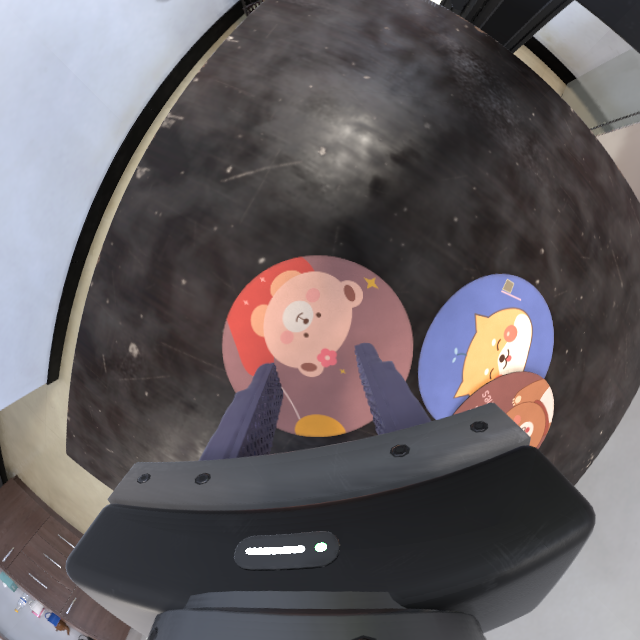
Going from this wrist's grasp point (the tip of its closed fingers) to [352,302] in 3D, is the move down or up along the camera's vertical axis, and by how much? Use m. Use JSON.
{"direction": "up", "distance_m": 0.046}

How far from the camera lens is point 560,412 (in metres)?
0.26

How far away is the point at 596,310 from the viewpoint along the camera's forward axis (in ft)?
0.76

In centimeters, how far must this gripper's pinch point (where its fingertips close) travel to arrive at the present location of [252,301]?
8.2

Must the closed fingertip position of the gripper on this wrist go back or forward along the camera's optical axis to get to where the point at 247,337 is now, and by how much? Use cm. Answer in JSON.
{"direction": "forward", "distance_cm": 5.0}

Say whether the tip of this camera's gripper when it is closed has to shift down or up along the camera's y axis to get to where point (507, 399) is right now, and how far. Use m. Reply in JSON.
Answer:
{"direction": "down", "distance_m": 0.048}

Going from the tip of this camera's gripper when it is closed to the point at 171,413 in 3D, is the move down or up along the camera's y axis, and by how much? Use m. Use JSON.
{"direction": "down", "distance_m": 0.059}

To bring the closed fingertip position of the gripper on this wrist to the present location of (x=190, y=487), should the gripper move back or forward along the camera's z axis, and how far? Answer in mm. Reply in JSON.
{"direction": "back", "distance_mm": 122}

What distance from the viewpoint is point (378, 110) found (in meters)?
0.19

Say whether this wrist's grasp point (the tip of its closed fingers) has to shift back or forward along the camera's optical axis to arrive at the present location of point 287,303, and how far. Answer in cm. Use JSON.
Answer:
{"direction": "forward", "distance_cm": 4.4}

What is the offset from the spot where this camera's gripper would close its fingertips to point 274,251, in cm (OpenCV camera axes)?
(-3.4, -8.5, 3.7)

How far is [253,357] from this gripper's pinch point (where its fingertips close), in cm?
7.6

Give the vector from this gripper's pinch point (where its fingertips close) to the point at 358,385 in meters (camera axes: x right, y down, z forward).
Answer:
(0.034, 0.023, 0.059)

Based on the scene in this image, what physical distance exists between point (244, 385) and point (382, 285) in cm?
14.2

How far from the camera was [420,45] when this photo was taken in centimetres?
17.6

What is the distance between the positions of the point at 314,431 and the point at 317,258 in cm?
15.1

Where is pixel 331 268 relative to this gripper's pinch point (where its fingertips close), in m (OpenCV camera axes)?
(0.010, -0.071, 0.038)

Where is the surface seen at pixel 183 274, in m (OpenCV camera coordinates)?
(-0.113, -0.038, 0.223)

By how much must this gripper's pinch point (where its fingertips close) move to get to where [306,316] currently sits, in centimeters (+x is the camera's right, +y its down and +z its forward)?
(-0.9, -3.5, 4.6)

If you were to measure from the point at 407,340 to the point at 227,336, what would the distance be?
0.15 m
